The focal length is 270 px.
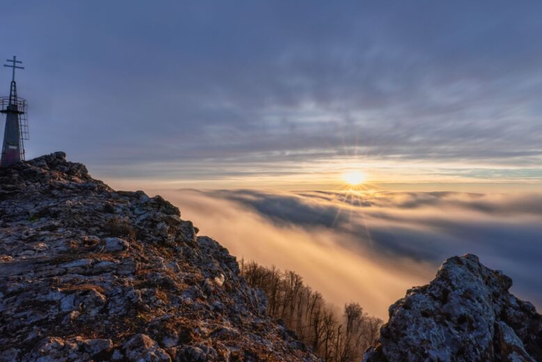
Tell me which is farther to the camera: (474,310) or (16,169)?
(16,169)

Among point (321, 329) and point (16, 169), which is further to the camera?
point (321, 329)

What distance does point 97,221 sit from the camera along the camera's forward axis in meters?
22.6

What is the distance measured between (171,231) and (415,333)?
19582 mm

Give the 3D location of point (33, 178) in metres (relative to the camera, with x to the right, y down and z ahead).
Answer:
(-22.97, -0.11, 28.56)

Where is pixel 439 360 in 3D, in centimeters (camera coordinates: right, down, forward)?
(625, 663, 956)

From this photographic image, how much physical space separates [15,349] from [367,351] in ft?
45.1

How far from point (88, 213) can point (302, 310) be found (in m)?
66.9

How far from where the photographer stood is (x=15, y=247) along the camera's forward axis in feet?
59.3

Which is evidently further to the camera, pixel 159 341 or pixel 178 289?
pixel 178 289

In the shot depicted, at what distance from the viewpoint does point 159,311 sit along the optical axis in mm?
13718

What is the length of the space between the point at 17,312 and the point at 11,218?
523 inches

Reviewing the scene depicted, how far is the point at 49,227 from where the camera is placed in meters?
20.8

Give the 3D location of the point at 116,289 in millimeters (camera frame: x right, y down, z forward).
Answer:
(-7740, 5532, 14488)

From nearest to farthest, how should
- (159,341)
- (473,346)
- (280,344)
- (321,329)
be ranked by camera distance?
(473,346)
(159,341)
(280,344)
(321,329)

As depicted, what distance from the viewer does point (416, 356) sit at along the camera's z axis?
986 cm

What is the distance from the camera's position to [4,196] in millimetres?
25187

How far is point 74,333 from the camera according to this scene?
11.7 metres

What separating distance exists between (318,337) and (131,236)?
50672mm

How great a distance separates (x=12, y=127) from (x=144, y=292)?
1192 inches

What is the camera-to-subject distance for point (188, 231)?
83.9 feet

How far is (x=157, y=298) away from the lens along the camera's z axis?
14583mm

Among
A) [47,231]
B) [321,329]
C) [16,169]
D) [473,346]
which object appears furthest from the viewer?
[321,329]
